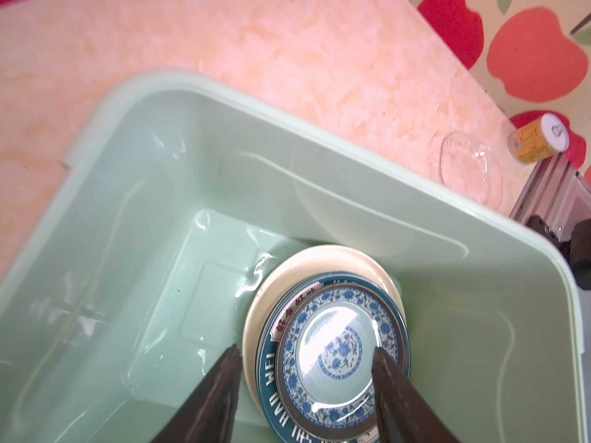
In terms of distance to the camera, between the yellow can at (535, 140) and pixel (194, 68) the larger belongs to the yellow can at (535, 140).
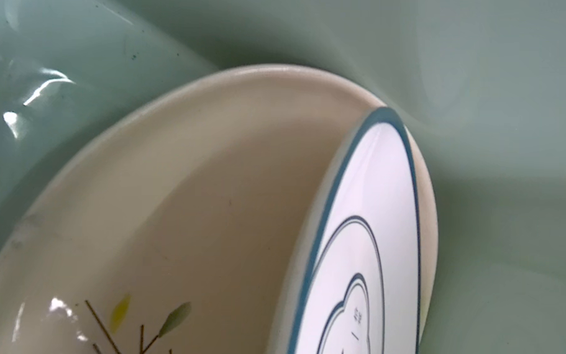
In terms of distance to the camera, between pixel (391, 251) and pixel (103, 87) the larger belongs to pixel (391, 251).
